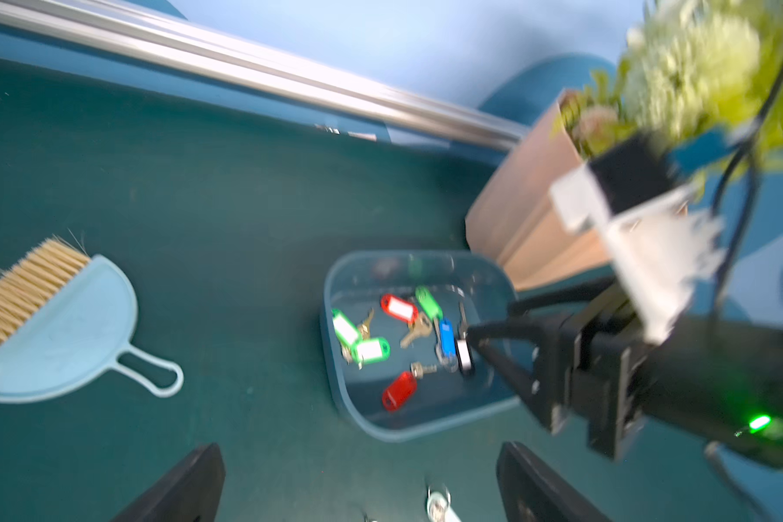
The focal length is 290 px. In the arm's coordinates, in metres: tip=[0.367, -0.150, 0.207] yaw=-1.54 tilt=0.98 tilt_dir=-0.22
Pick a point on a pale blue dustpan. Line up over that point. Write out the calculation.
Pale blue dustpan: pixel (71, 341)
Where the gripper would land: (283, 438)
Error right in the image ~ -0.172 m
Error up in the image ~ 0.064 m
Image right, in the arm's axes = (cos(yaw), sin(yaw)) = (cos(-1.54), sin(-1.54)) = (0.031, -1.000)
Image up, in the arm's axes = (-sin(yaw), cos(yaw)) = (1.000, 0.031)
Move = error right * image right + error up * image up = -0.172 * (0.031, -1.000) + 0.064 * (1.000, 0.031) = (0.059, 0.174) m
New position = tip + move = (0.367, -0.150) + (0.059, 0.174) = (0.426, 0.024) m
Distance to move = sqrt(0.059**2 + 0.174**2) = 0.184 m
Already lined up (within 0.02 m)? 0.184 >= 0.02, so no
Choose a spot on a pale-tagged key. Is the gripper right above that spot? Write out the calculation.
Pale-tagged key: pixel (422, 327)
Where the gripper would land: (283, 438)
Error right in the image ~ 0.150 m
Error up in the image ~ 0.109 m
Image right, in the arm's axes = (cos(yaw), sin(yaw)) = (cos(-1.54), sin(-1.54)) = (0.031, -1.000)
Image up, in the arm's axes = (-sin(yaw), cos(yaw)) = (1.000, 0.031)
Move = error right * image right + error up * image up = 0.150 * (0.031, -1.000) + 0.109 * (1.000, 0.031) = (0.114, -0.147) m
New position = tip + move = (0.367, -0.150) + (0.114, -0.147) = (0.481, -0.297) m
Distance to move = sqrt(0.114**2 + (-0.147)**2) = 0.186 m
Lined up (within 0.02 m)? 0.186 >= 0.02, so no
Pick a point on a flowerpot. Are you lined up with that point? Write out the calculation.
Flowerpot: pixel (517, 232)
Where the gripper would land: (283, 438)
Error right in the image ~ 0.253 m
Error up in the image ~ 0.211 m
Image right, in the arm's axes = (cos(yaw), sin(yaw)) = (cos(-1.54), sin(-1.54)) = (0.031, -1.000)
Image up, in the arm's axes = (-sin(yaw), cos(yaw)) = (1.000, 0.031)
Move = error right * image right + error up * image up = 0.253 * (0.031, -1.000) + 0.211 * (1.000, 0.031) = (0.219, -0.246) m
New position = tip + move = (0.367, -0.150) + (0.219, -0.246) = (0.586, -0.396) m
Distance to move = sqrt(0.219**2 + (-0.246)**2) = 0.329 m
Lined up (within 0.02 m)? 0.329 >= 0.02, so no
